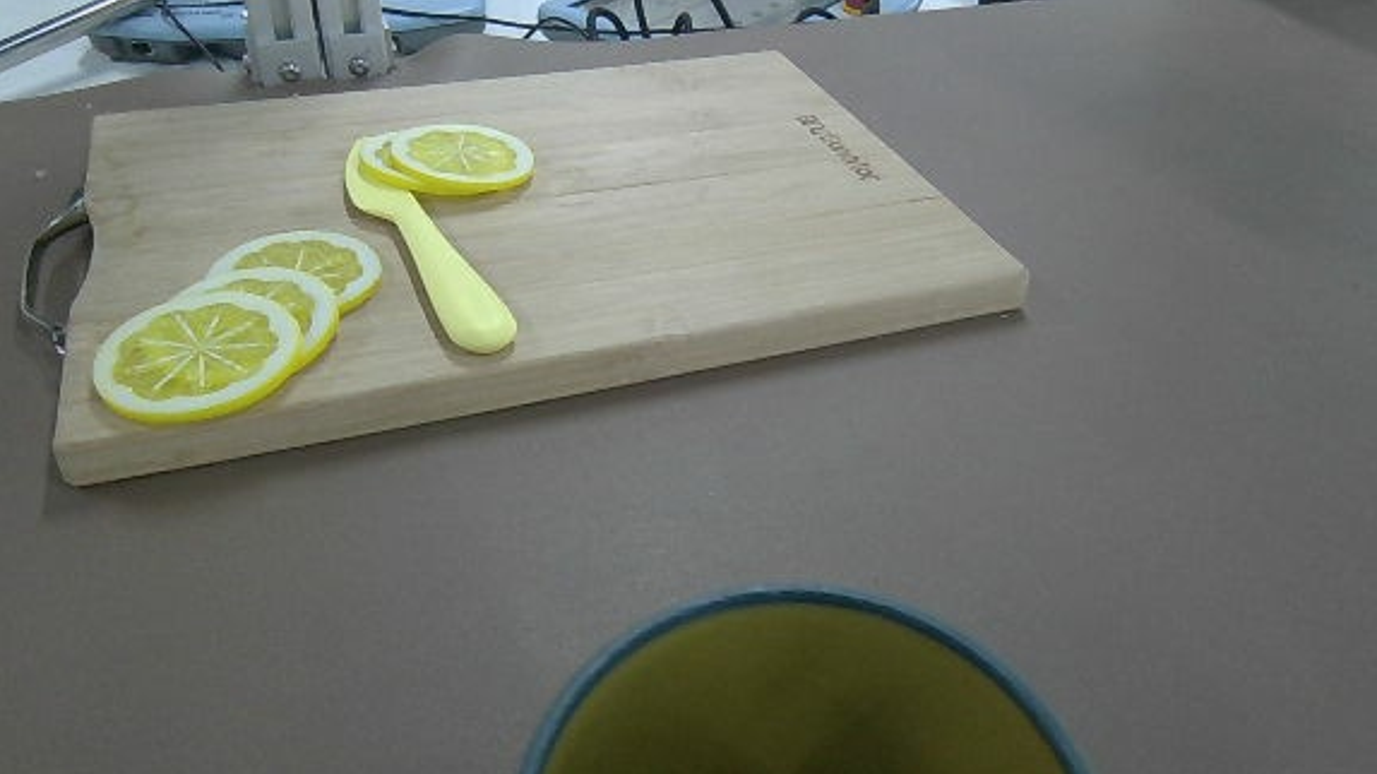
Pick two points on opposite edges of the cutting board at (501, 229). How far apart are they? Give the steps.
Real size ≈ 32.2 cm
Endpoints: (76, 304), (899, 160)
Size in the image = √((899 - 76)² + (304 - 160)²) = 836 px
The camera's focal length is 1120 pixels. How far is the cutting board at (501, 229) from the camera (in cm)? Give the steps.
Depth = focal length · real size / size in the image = 1120 · 32.2 / 836 = 43.1 cm
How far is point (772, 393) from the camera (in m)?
0.377
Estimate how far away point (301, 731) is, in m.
0.262
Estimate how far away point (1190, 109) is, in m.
0.596
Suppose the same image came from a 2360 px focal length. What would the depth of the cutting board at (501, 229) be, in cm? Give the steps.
Depth = focal length · real size / size in the image = 2360 · 32.2 / 836 = 90.9 cm
